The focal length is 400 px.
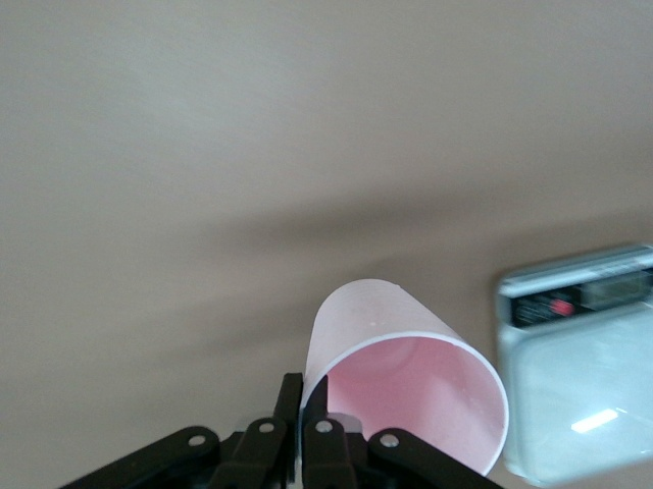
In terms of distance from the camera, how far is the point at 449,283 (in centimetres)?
32.3

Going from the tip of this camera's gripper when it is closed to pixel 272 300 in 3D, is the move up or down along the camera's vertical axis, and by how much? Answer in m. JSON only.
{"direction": "up", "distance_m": 0.023}

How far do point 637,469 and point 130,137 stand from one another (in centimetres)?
55.4

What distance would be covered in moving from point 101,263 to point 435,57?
279 mm

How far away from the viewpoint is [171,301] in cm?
29.7

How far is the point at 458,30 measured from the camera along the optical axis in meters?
0.273

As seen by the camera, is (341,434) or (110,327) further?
(110,327)

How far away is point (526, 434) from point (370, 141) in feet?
0.938

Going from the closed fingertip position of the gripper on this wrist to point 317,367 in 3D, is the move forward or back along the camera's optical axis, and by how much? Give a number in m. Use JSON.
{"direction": "back", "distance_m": 0.018}

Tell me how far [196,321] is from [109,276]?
0.230 ft

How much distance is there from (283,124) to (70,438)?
300 mm

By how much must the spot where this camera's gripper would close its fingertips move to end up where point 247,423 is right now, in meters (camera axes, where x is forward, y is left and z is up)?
(0.154, 0.056, -0.079)

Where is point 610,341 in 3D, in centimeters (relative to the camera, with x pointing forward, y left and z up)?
(32.9, -23.6, -7.8)

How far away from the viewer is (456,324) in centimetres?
33.4

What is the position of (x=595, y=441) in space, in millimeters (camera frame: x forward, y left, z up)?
(353, -239, -174)

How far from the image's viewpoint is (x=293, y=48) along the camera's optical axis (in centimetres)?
26.3

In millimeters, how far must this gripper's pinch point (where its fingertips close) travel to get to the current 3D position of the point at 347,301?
53

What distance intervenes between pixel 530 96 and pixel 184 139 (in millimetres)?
252

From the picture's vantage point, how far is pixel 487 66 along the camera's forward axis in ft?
0.926

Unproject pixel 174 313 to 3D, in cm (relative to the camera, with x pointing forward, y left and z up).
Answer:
(30.0, 11.8, -4.9)

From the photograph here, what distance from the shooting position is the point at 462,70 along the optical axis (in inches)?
11.05

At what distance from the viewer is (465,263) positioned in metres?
0.320

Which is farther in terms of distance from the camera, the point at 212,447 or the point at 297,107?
the point at 297,107

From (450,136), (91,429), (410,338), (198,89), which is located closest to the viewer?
(410,338)

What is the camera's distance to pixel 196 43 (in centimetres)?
25.4

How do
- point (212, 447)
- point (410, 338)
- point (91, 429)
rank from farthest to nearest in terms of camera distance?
point (91, 429), point (410, 338), point (212, 447)
